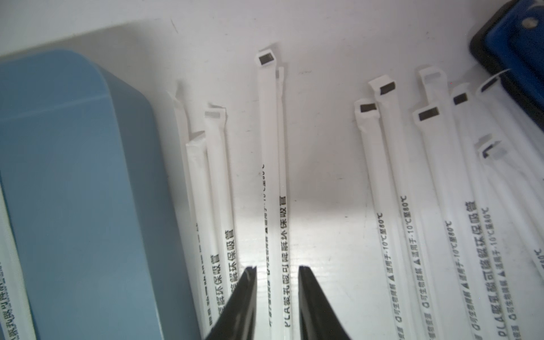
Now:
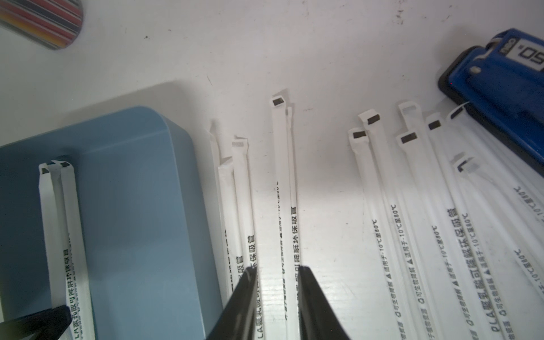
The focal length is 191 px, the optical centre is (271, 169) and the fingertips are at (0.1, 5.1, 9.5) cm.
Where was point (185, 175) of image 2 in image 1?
[137, 154]
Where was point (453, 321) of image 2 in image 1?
[457, 326]
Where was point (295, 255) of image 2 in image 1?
[283, 253]
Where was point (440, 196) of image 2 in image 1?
[459, 186]
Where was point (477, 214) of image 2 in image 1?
[498, 208]
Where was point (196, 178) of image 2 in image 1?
[157, 157]
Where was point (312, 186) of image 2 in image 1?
[306, 171]
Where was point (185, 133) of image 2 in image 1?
[142, 98]
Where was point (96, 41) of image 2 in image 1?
out of view
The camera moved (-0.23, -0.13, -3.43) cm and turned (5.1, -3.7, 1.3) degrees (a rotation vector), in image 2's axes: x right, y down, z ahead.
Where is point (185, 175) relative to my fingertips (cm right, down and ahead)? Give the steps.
Same point in image 1: (137, 154)
Lens distortion: small
Corrected for the turn = (137, 154) rotated by (-5.1, 3.7, -1.3) degrees = (155, 174)
Disparity in x = 155 − 185 = -30 px
Pixels from centre = 155 − 271 = -116 px
Depth = (focal length × move right − pixels from centre × move ahead) / disparity = (191 × (-0.23) − (-116) × (-3.43)) / (-30) = (-43.93 − 397.88) / (-30) = -441.81 / (-30) = 14.7 cm
Right of the camera = (x − centre x) × depth / focal length = (185 − 271) × 14.7 / 191 = -6.6 cm
Down from the camera = (y − centre y) × depth / focal length = (175 − 169) × 14.7 / 191 = 0.5 cm
From the fingertips = (right, down, depth) − fingertips = (-6.6, 0.5, 14.7) − (0.1, 5.1, 9.5) = (-6.7, -4.6, 5.2) cm
Between the fingers? no
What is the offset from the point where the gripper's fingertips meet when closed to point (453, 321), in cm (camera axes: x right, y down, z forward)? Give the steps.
Same point in image 1: (457, 326)
Lens distortion: small
Corrected for the turn = (457, 326) rotated by (-5.1, 3.7, -1.3) degrees = (505, 365)
Disparity in x = 505 − 453 = 52 px
Pixels from centre = 505 − 271 = 234 px
Depth = (focal length × move right − pixels from centre × move ahead) / disparity = (191 × (-0.23) − 234 × (-3.43)) / 52 = (-43.93 − (-802.62)) / 52 = 758.69 / 52 = 14.6 cm
Right of the camera ≈ 14.0 cm
Down from the camera ≈ 10.9 cm
From the fingertips = (right, down, depth) − fingertips = (14.0, 10.9, 14.6) − (0.1, 5.1, 9.5) = (13.9, 5.8, 5.1) cm
Between the fingers? no
